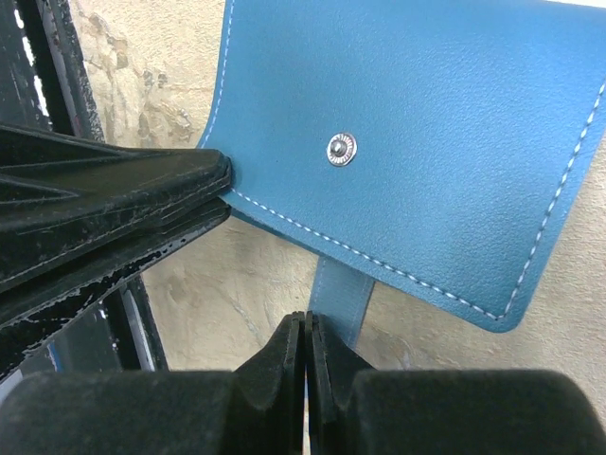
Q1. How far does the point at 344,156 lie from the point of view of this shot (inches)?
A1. About 4.3 in.

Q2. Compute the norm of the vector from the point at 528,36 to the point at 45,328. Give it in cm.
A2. About 12.6 cm.

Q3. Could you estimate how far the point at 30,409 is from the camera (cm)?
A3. Roughly 3.2 cm from the viewpoint.

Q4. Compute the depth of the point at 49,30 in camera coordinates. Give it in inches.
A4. 7.8 in.

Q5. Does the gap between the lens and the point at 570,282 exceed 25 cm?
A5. No.

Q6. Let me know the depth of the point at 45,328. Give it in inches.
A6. About 3.8 in from the camera.

